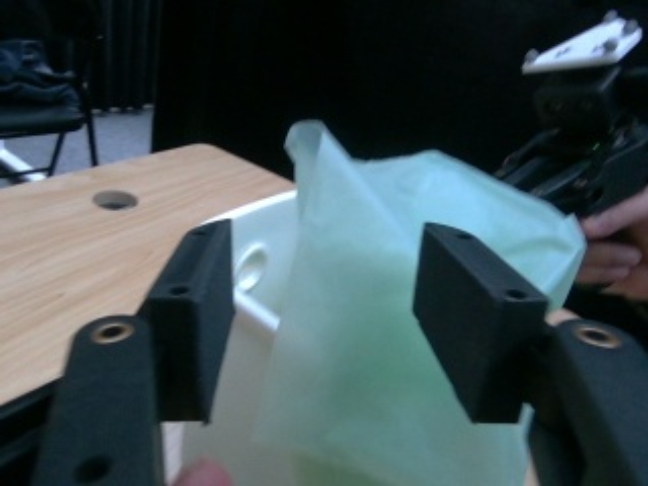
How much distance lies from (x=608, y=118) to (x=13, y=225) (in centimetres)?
48.6

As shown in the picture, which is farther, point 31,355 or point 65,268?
point 65,268

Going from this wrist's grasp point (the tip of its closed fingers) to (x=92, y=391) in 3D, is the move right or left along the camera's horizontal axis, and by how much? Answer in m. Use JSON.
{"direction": "left", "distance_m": 0.029}

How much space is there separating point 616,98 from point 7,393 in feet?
1.324

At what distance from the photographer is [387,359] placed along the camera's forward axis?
145 millimetres

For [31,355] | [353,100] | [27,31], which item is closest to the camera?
[31,355]

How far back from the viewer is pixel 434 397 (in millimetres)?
140

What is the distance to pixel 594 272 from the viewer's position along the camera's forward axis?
312 millimetres

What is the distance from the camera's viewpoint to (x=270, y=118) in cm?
155.7

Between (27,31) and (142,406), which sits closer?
(142,406)

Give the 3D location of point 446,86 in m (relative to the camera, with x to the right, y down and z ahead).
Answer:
(0.341, -0.441, 1.267)

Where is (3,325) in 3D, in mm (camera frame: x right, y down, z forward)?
(-236, 60, 302)

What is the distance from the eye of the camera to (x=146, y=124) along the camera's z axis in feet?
7.946

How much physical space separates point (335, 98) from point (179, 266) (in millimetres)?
1419

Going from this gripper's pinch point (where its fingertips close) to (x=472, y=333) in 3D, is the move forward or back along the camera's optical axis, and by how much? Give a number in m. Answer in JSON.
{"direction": "back", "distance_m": 0.031}

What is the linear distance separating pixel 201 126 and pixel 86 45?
49.9 centimetres

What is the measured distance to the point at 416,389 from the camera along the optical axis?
5.65 inches

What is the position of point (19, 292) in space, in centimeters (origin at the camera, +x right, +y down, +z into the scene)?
(-24.5, 4.0, 33.2)

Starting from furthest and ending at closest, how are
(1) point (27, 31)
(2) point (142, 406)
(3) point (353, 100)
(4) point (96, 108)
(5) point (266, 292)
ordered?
(4) point (96, 108), (3) point (353, 100), (1) point (27, 31), (5) point (266, 292), (2) point (142, 406)

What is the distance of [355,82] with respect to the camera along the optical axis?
1375 millimetres

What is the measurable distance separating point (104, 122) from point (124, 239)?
7.204 feet

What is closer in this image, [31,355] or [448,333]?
[448,333]

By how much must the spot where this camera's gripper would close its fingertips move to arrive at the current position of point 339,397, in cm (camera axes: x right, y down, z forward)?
(0.5, 4.4, 3.2)

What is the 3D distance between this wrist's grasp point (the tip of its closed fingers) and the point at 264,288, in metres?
0.139

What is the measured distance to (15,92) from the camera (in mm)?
1045

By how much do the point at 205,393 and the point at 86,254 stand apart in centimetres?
37.7

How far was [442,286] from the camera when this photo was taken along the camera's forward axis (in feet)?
0.309
